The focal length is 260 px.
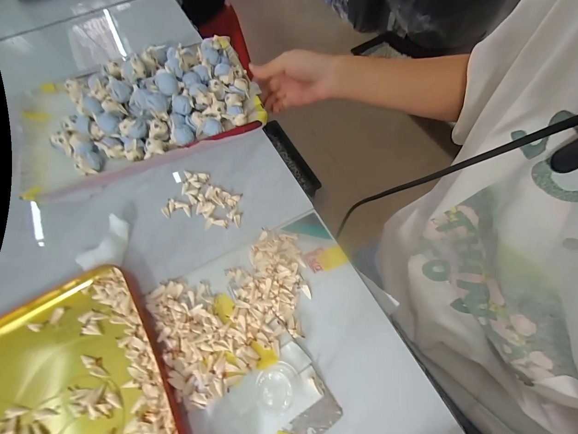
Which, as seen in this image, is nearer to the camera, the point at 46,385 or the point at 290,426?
the point at 290,426

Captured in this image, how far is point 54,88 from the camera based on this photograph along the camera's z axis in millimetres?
392

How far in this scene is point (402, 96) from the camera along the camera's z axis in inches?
13.67

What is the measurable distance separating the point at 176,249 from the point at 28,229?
0.183 metres

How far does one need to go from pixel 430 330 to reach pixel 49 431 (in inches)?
14.55

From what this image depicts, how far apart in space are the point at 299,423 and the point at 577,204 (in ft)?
0.835

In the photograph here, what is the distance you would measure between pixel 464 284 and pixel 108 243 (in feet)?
1.221

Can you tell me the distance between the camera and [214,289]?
262 mm

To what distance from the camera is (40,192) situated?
310mm

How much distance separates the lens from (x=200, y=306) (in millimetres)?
248

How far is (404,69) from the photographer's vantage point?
334 millimetres

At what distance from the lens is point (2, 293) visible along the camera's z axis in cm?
27.4

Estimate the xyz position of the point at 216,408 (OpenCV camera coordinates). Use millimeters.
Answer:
(-59, 155, 215)

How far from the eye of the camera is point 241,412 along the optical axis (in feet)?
0.697

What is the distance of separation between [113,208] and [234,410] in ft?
0.812

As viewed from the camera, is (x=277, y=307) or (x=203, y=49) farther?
(x=203, y=49)

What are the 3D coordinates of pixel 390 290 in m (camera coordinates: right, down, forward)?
(0.146, 0.105, 0.379)

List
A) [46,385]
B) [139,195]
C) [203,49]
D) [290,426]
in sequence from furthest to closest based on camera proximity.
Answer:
[203,49]
[139,195]
[46,385]
[290,426]

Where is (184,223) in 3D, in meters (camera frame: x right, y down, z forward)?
(-0.114, 0.007, 0.289)

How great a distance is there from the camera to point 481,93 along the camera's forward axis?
280mm

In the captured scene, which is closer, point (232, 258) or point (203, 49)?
point (232, 258)

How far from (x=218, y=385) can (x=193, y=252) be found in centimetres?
12.4

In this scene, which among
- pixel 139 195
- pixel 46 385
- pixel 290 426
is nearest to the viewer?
pixel 290 426
